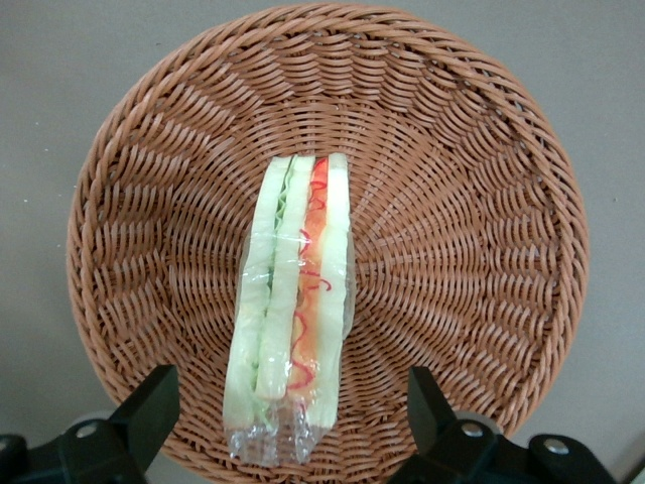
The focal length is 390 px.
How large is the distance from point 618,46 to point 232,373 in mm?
304

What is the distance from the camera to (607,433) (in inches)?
11.80

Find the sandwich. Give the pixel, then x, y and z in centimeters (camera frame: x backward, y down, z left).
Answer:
(297, 291), at (-18.0, 2.0, 1.3)

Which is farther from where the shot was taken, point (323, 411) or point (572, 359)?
point (572, 359)

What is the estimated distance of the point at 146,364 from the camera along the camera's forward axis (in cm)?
24.7

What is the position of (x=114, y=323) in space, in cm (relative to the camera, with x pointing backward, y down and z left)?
(-23.6, 4.6, 12.8)

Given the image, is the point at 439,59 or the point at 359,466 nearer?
the point at 439,59

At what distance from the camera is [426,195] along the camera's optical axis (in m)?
0.251

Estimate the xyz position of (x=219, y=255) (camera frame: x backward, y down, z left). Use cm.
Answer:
(-26.1, 0.6, 7.1)

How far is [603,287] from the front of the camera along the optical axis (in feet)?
0.917

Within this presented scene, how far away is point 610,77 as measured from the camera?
0.833 feet

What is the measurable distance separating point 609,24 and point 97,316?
36.4 centimetres

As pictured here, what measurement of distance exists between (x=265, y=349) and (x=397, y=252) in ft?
0.409

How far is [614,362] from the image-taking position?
29.0 centimetres

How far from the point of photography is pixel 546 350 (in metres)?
0.222

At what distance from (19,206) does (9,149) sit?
0.124ft

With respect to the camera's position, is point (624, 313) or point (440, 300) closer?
point (440, 300)

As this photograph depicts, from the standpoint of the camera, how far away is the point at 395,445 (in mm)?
259
